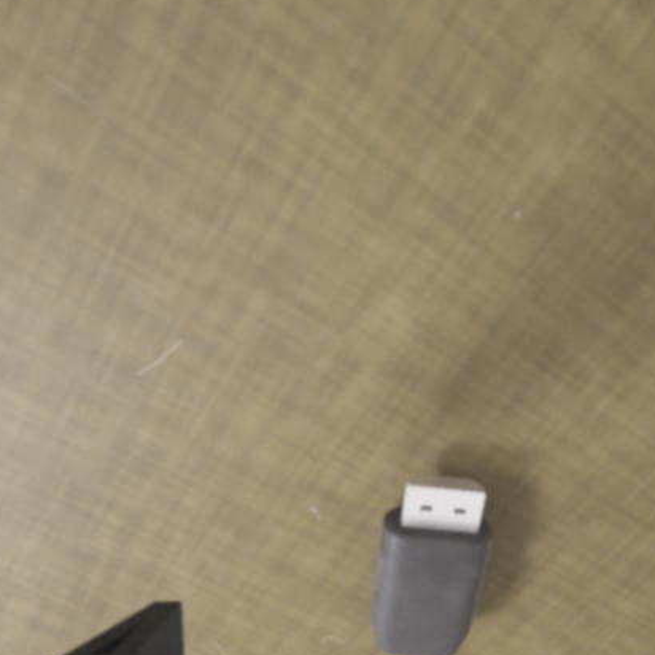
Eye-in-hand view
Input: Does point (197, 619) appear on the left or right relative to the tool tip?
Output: left
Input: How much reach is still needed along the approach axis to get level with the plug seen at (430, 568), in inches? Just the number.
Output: 0.8
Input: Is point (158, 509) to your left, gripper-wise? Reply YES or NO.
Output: YES.
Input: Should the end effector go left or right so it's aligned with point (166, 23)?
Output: left
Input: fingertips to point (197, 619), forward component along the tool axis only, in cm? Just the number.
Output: 3.5
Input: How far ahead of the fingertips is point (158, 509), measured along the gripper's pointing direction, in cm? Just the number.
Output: 2.8
